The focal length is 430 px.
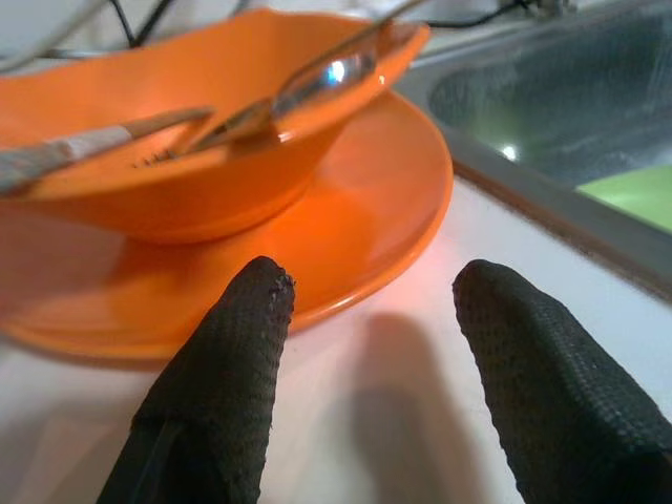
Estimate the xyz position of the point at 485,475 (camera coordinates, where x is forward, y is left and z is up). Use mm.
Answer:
(93, -32, -49)

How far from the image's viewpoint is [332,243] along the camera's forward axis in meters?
0.158

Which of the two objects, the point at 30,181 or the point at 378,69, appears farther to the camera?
the point at 378,69

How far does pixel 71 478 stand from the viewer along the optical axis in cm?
10.8

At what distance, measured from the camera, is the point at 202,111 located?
220 mm

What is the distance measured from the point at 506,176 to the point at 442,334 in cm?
9.6

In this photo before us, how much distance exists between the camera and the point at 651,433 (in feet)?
0.177

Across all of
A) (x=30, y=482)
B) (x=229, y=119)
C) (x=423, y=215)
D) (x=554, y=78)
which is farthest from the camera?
(x=554, y=78)

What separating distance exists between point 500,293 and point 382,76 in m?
0.074

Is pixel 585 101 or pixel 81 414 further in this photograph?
pixel 585 101

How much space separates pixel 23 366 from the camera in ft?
0.456

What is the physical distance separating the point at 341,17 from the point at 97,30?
0.662 feet

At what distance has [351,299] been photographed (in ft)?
0.386

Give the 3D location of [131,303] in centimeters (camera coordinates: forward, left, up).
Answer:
(14.5, 7.1, -1.8)

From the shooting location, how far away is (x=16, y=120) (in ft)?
0.610

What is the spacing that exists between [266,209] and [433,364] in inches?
3.44

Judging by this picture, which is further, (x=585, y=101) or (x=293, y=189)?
(x=585, y=101)

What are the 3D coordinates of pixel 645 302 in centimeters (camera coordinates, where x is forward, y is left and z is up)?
(12.3, -9.0, -1.5)

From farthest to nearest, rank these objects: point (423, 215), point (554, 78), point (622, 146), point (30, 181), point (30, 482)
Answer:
point (622, 146) → point (554, 78) → point (423, 215) → point (30, 482) → point (30, 181)

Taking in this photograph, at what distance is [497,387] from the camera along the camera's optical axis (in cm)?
8.1

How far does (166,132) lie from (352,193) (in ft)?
0.345

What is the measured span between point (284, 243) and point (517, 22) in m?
0.376

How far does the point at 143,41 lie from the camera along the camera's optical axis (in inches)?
10.86
